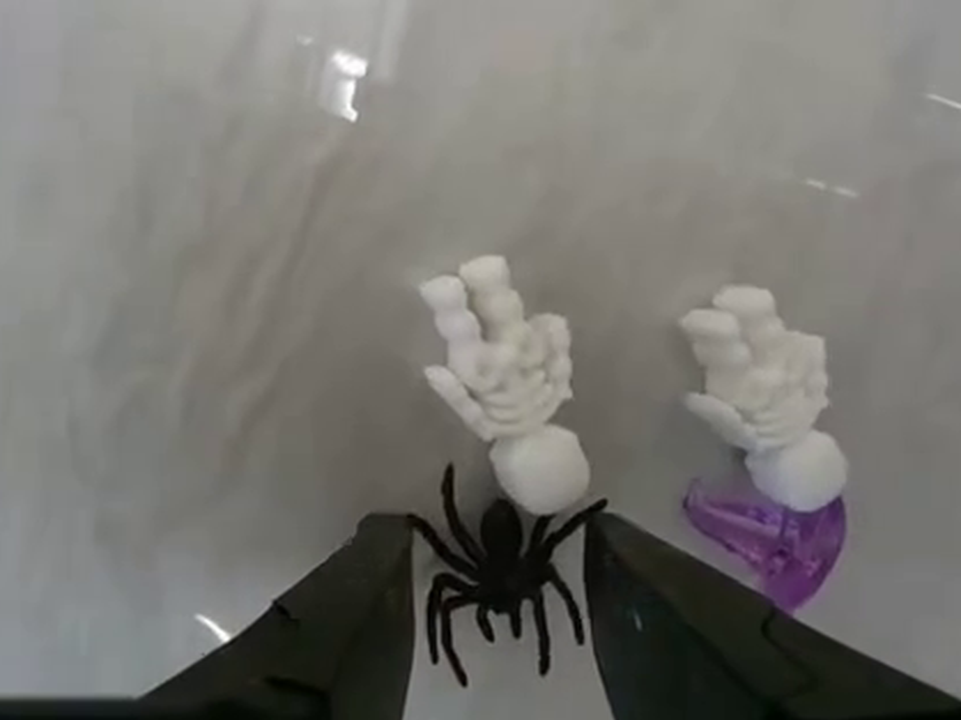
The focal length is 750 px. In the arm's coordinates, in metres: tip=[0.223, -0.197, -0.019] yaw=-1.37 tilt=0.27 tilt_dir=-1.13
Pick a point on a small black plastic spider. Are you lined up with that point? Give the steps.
Small black plastic spider: pixel (500, 564)
Where the gripper would land: (500, 545)
Error right in the image ≈ -0.005 m
Error up in the image ≈ 0.005 m (measured in the arm's xy plane; from this camera angle, the point appears below the landing spot)
Image right, in the arm's axes = (cos(yaw), sin(yaw)) = (cos(-1.37), sin(-1.37)) = (0.199, -0.980)
Image up, in the arm's axes = (-sin(yaw), cos(yaw)) = (0.980, 0.199)
Move = error right · image right + error up · image up = -0.005 · (0.199, -0.980) + 0.005 · (0.980, 0.199) = (0.004, 0.006) m
New position = tip + move = (0.223, -0.197) + (0.004, 0.006) = (0.227, -0.191) m
Length of the move = √(0.004² + 0.006²) = 0.007 m
Lined up (within 0.02 m)? 0.007 < 0.02, so yes
